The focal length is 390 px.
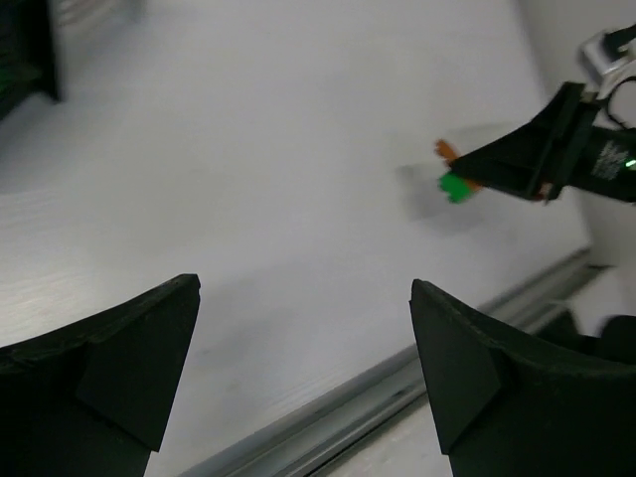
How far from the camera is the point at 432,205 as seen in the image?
50.8 centimetres

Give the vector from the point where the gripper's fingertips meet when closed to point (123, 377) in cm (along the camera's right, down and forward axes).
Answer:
(-4.1, 1.6, -5.5)

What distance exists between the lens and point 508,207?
593 millimetres

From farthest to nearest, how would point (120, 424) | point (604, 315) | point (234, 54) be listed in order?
point (604, 315) > point (234, 54) > point (120, 424)

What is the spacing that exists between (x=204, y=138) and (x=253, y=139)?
5.0 cm

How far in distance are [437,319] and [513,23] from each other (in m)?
0.783

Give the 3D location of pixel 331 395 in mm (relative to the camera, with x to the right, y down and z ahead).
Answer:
(13, 153, 390)

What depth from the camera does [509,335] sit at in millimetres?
89

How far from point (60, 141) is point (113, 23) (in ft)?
0.393

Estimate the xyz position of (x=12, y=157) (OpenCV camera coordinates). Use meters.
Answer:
(-0.224, -0.062, 0.283)

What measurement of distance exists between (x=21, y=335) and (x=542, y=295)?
2.211ft

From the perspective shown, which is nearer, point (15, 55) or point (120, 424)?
point (120, 424)

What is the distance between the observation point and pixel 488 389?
0.264ft

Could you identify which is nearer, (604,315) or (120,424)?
(120,424)

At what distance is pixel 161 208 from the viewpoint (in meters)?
0.332

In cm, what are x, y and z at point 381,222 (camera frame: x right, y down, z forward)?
(7.4, -2.3, 45.7)

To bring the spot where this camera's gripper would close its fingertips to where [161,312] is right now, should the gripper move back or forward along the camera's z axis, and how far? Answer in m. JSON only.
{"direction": "back", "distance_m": 0.033}

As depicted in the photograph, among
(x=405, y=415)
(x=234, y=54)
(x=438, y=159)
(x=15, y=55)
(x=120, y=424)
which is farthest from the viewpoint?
(x=438, y=159)

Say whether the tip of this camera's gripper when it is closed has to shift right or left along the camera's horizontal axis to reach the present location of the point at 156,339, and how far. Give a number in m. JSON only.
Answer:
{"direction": "left", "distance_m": 0.041}

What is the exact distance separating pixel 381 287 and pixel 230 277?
0.576 ft

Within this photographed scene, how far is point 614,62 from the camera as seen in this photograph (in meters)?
0.330

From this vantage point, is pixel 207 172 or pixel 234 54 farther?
pixel 234 54

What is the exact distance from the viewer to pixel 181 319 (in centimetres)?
13.3

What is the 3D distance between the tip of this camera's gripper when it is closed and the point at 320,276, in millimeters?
255

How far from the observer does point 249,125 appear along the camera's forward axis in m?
0.389

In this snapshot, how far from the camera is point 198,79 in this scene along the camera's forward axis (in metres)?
0.368

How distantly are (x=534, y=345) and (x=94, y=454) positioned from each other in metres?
0.097
